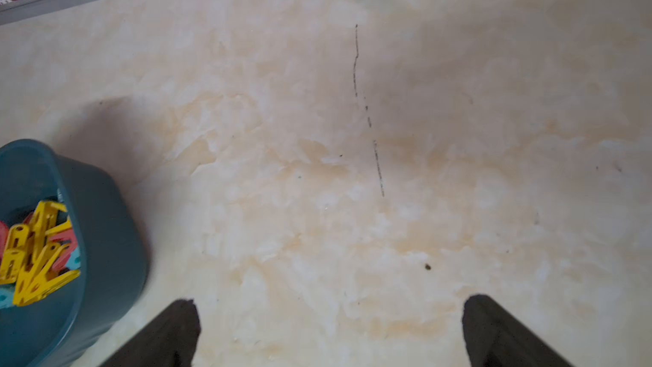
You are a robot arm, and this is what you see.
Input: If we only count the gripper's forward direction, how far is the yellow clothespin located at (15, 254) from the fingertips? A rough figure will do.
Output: 13 centimetres.
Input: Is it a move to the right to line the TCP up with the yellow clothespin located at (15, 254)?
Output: Nope.
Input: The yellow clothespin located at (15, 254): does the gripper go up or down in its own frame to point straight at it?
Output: Down.
